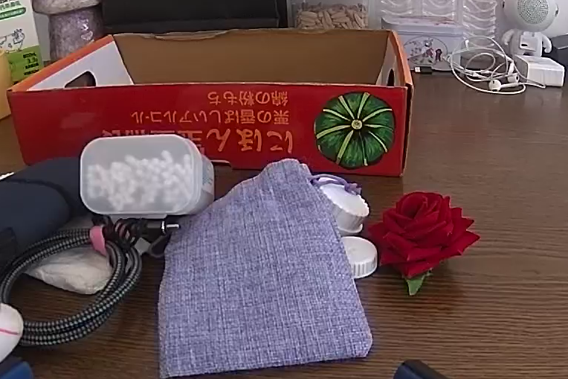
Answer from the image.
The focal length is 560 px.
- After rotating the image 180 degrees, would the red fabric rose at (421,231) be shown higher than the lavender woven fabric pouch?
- no
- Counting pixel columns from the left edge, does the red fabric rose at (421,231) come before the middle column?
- no
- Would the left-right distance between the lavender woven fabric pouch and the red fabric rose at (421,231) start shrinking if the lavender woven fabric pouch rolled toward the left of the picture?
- no
